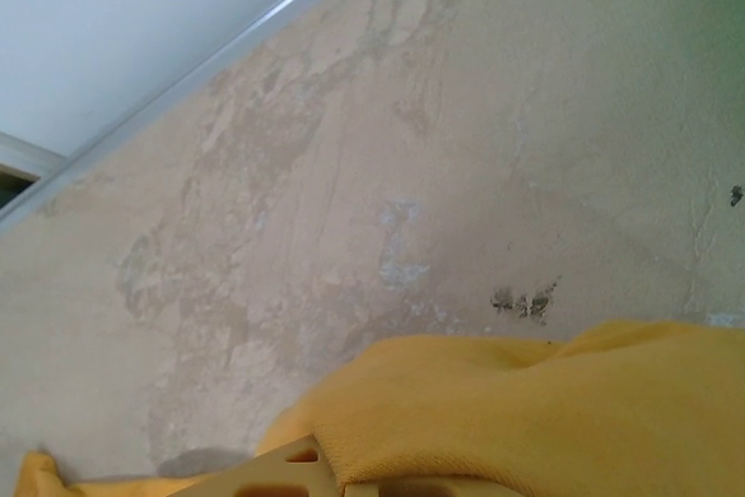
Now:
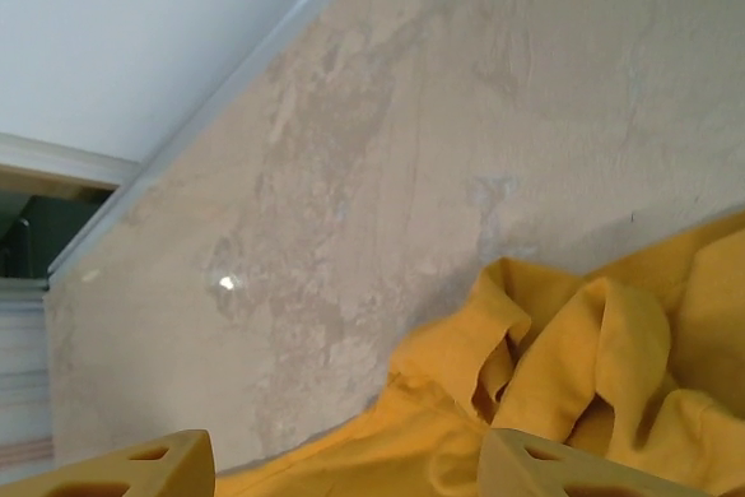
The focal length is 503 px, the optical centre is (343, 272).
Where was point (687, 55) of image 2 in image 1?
[560, 118]
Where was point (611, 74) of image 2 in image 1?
[503, 125]
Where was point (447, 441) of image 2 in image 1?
hidden
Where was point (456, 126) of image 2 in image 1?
[373, 154]
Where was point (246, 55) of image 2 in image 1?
[192, 67]
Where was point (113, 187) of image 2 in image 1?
[34, 179]
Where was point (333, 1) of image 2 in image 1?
[280, 31]
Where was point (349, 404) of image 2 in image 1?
[243, 405]
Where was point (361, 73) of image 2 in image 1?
[296, 97]
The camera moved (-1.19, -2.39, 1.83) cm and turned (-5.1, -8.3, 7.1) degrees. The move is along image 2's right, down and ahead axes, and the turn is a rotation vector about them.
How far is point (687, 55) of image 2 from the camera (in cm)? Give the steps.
Same point in image 1: (560, 118)
Lens distortion: small
Corrected for the turn = (560, 118) rotated by (5.1, 8.3, -7.1) degrees = (636, 20)
Shift in x = 636 - 687 = -51 px
Pixels from centre = 636 - 343 = 293 px
Depth = (focal length * move right - pixels from centre * move ahead) / shift = (503 * (-1.19) - 293 * 1.83) / (-51) = (-598.57 - 536.19) / (-51) = -1134.76 / (-51) = 22.3 cm
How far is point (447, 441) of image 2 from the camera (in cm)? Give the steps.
Same point in image 1: hidden, so can't triangulate
Depth ~ 27.1 cm
